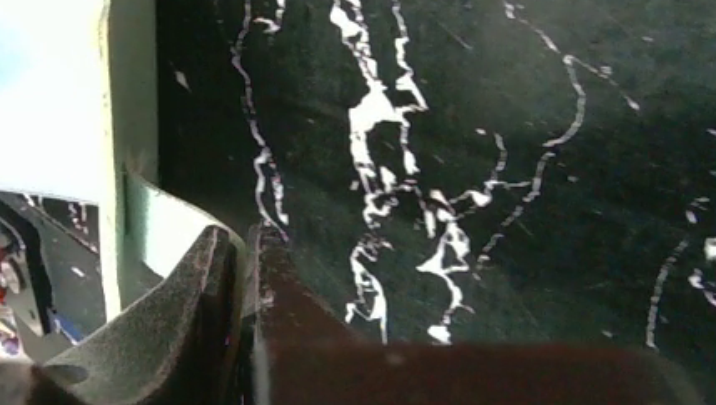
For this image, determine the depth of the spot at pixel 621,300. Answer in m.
I'd say 0.142 metres.
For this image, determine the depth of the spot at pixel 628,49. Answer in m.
I'd say 0.122 metres.
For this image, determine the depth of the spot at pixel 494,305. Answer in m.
I'd say 0.163 metres.
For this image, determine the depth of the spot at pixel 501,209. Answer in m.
I'd say 0.152 metres.
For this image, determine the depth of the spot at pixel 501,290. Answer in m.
I'd say 0.160 metres.
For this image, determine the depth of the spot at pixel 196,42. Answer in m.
I'd say 0.199 metres.
